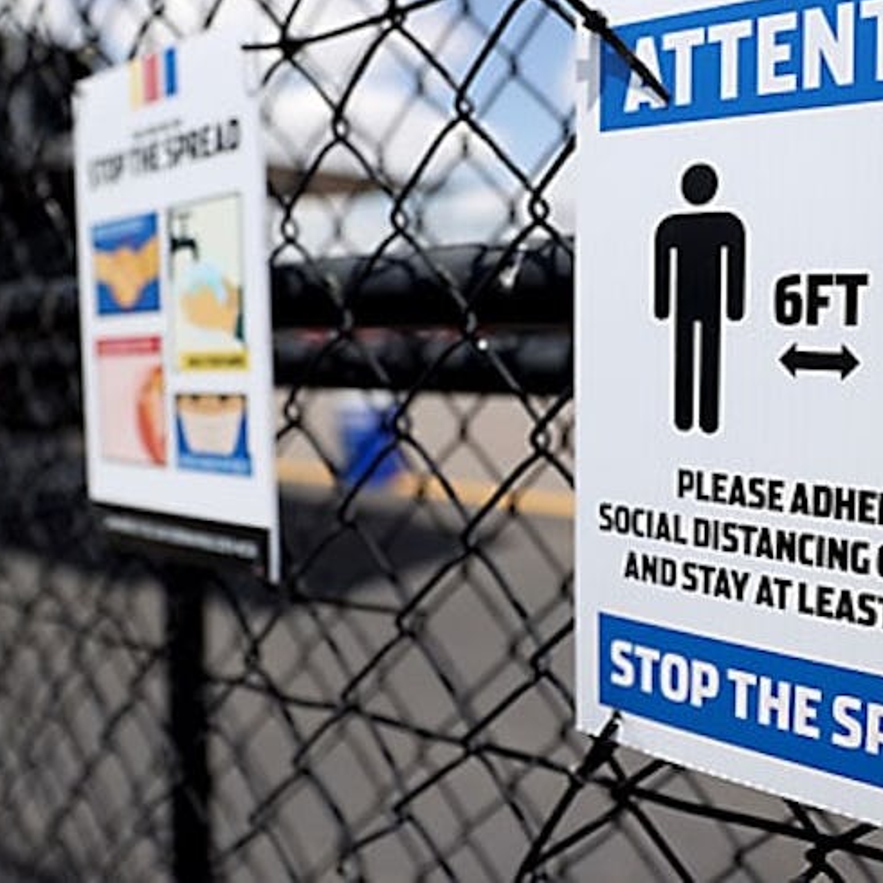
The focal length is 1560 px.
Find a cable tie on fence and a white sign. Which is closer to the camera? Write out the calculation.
Cable tie on fence: pixel (348, 27), depth ≈ 156.3 cm
White sign: pixel (177, 303), depth ≈ 172.3 cm
Compare the depths: 156.3 < 172.3
Closer: cable tie on fence
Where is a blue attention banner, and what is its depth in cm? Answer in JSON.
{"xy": [882, 40], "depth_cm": 113.6}
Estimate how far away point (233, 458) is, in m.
1.68
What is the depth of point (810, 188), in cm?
116.9
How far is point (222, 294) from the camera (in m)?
1.66
